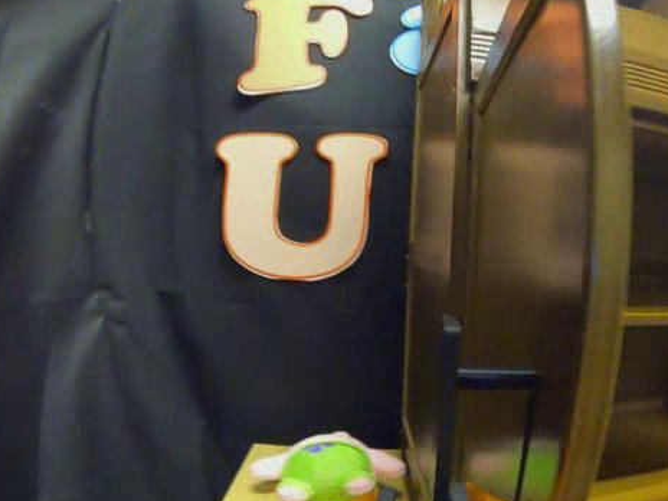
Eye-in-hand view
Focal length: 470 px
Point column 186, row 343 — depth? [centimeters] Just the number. 95
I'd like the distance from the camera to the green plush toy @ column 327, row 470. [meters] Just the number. 0.58
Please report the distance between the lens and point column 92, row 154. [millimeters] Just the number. 820
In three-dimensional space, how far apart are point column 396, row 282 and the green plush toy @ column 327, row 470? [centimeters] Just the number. 42
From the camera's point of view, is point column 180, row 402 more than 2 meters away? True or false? false
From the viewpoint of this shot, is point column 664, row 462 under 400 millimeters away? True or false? false
